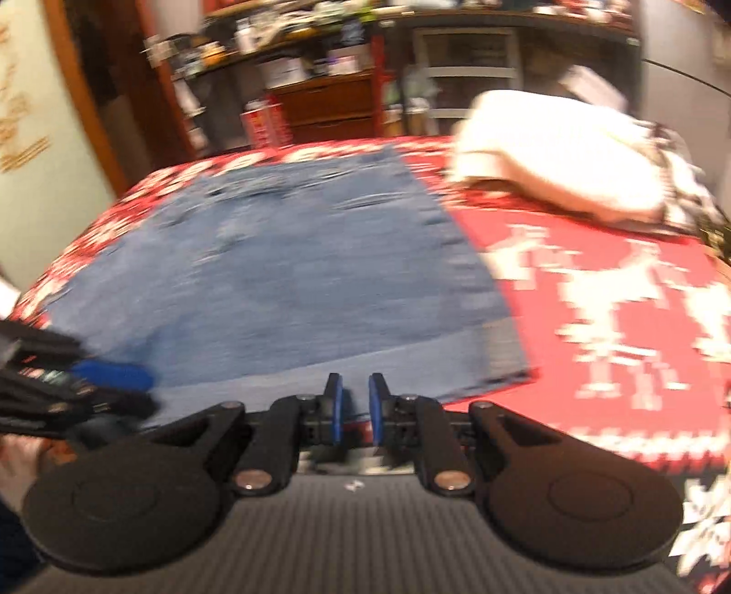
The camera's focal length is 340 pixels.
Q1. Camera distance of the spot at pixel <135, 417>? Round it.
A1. 17 centimeters

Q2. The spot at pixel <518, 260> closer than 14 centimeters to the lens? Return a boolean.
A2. False

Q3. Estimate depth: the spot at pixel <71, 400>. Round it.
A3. 12 centimeters

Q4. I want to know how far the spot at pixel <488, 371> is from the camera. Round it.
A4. 17 centimeters

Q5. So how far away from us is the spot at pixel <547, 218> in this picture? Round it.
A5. 26 centimeters

